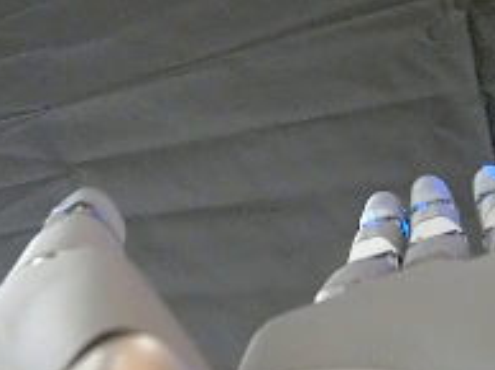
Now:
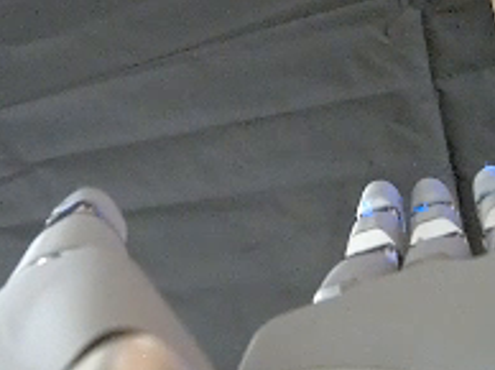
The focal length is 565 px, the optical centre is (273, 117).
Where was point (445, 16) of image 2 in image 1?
[492, 19]
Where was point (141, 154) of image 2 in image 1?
[181, 156]
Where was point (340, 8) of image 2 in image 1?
[383, 11]
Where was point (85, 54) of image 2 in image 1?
[126, 57]
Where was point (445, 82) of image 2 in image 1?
[492, 86]
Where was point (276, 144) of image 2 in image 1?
[317, 148]
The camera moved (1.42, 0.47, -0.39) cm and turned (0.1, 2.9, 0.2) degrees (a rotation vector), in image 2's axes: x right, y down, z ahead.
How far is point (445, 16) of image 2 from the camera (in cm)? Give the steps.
Match in image 1: (492, 19)
Lens distortion: small, but non-square pixels can throw off triangulation
Estimated depth ≈ 63.7 cm
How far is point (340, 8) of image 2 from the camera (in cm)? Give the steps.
Match in image 1: (383, 11)
Lens distortion: small, but non-square pixels can throw off triangulation
Estimated depth ≈ 68.3 cm
